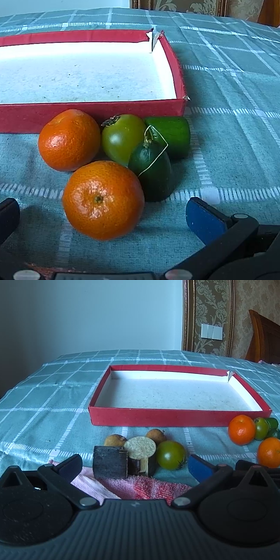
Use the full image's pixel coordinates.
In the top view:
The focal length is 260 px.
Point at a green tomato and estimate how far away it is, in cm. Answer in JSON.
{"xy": [123, 138], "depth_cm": 17.4}
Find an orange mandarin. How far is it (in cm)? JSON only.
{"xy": [103, 199], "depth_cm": 12.6}
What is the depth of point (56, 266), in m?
0.129
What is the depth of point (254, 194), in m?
0.161
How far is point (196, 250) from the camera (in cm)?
13.2
